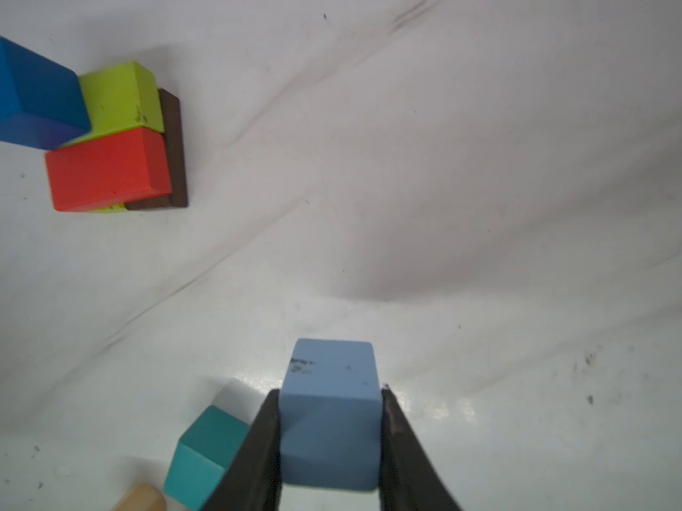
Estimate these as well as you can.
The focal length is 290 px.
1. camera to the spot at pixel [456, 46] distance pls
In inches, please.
about 5.5 inches
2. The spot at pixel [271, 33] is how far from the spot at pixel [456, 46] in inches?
about 3.8 inches
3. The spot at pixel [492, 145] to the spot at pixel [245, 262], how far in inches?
about 5.6 inches
